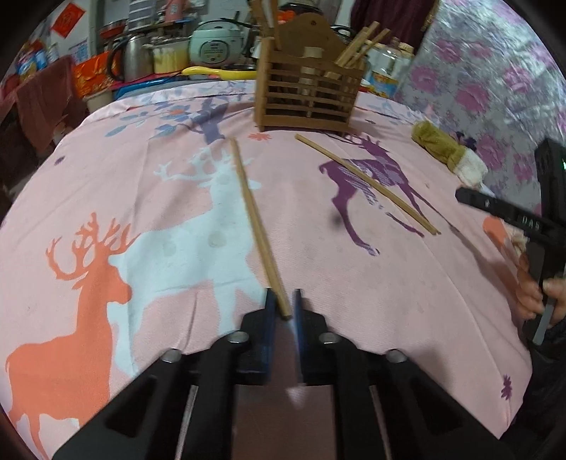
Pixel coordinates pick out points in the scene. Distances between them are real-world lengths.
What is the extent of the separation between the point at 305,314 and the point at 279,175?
0.150 meters

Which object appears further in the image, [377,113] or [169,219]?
[377,113]

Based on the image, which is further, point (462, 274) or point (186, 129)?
point (186, 129)

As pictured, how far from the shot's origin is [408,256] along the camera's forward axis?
6.70 inches

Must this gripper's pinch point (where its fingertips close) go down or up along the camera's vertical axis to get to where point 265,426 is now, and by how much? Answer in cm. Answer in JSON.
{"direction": "down", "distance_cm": 5.9}

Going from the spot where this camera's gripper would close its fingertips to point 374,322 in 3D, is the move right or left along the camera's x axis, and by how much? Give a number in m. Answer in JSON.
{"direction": "right", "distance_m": 0.059}

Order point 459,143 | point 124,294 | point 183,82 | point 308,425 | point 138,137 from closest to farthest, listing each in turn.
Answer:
1. point 308,425
2. point 124,294
3. point 138,137
4. point 459,143
5. point 183,82

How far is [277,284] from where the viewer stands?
0.133 m

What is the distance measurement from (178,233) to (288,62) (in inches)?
9.43

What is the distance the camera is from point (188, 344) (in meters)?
0.100

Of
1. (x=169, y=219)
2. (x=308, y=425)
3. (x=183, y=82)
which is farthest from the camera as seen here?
(x=183, y=82)

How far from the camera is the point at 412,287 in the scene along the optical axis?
149mm

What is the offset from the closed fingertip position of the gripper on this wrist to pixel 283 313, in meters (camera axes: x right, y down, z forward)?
(0.000, 0.007, -0.009)

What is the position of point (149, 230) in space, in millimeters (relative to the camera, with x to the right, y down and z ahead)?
(-100, -8, 141)

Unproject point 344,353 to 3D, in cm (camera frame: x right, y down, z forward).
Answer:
(2.0, 3.8, 6.5)

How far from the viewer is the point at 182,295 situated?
0.384ft

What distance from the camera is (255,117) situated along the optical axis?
0.290 m

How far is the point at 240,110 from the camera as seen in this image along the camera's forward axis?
31.0 cm

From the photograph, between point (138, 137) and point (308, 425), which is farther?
point (138, 137)

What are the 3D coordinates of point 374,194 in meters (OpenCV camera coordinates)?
(0.097, -0.050, 0.217)

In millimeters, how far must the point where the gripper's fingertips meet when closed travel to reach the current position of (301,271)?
23

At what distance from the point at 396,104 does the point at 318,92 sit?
509mm

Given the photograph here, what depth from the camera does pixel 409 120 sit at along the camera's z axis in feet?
1.714

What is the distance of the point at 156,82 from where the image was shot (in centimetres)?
54.4

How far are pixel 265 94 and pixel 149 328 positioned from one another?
279 millimetres

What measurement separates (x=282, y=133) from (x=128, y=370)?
30.5cm

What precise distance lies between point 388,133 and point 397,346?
406mm
